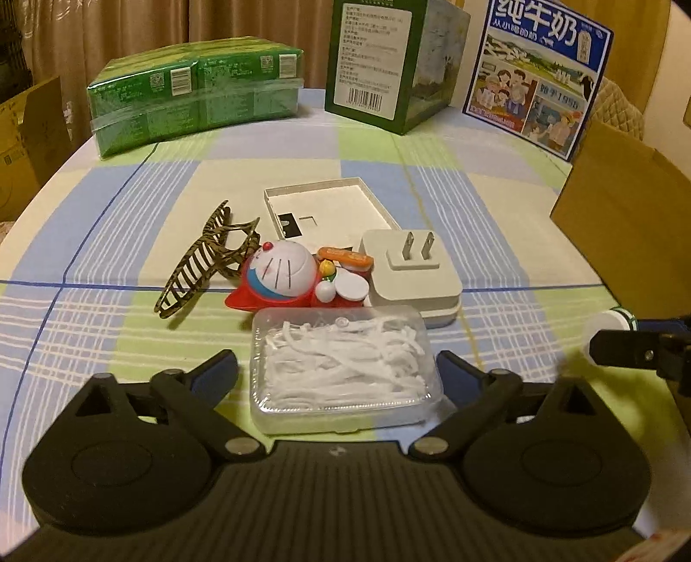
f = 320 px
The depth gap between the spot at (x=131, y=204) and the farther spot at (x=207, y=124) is 9.8 cm.
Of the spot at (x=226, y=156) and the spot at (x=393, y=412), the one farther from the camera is the spot at (x=226, y=156).
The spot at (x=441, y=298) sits 17.8 cm from the camera.
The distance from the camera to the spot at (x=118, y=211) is 23.6 cm.
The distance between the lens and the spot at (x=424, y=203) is 28.4 cm.
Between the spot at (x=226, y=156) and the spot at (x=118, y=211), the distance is 12.6 cm.
